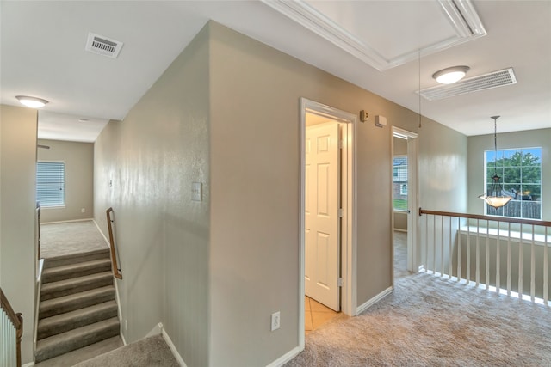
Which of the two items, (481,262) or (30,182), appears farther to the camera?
(481,262)

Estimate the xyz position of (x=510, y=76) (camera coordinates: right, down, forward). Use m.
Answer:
(2.28, -1.03, 2.33)

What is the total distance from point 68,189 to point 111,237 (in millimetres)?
4533

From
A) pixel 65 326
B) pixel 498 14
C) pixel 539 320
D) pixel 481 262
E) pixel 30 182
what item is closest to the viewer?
pixel 498 14

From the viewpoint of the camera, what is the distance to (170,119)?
2.13 metres

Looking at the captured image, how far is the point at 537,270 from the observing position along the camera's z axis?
4.86 m

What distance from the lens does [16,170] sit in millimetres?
3209

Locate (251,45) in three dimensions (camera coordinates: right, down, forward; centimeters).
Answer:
(-17, -96, 168)

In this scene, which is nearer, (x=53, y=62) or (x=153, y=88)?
(x=53, y=62)

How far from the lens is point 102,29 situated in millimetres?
1608

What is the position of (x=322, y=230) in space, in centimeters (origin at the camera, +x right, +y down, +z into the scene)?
(55, 56, 284)

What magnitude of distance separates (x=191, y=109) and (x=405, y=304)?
3009 millimetres

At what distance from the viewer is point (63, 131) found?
5.64 meters

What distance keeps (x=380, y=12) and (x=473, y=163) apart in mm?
5887

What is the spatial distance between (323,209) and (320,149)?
699 mm

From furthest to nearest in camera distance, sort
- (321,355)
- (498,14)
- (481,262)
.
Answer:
(481,262), (321,355), (498,14)

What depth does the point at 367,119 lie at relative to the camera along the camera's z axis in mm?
2637

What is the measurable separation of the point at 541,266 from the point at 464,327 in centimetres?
424

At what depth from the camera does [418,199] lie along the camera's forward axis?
371 cm

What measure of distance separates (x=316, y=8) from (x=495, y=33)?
1302mm

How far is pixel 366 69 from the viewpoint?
2178 mm

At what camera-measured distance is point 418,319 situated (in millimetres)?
2465

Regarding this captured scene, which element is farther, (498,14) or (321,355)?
(321,355)
